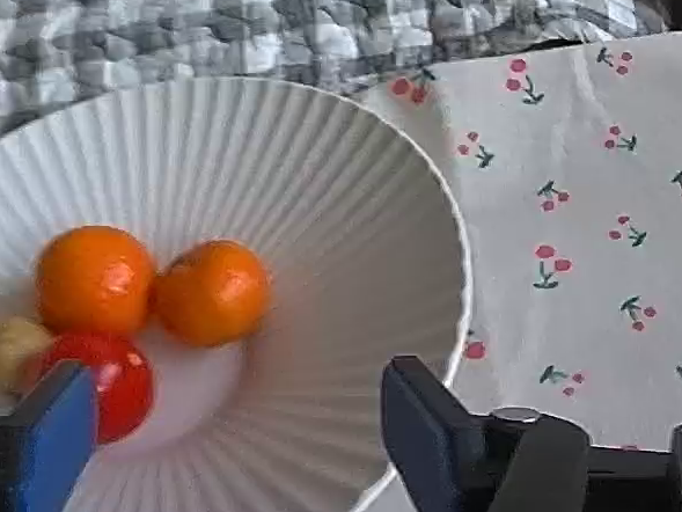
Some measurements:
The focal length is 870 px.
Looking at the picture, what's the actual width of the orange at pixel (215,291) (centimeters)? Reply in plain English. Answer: That'd be about 3.5 centimeters.
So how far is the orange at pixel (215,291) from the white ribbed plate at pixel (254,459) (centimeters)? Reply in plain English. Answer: Roughly 5.4 centimeters in a straight line.
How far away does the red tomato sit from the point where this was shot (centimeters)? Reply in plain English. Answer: It's roughly 24.3 centimeters from the lens.
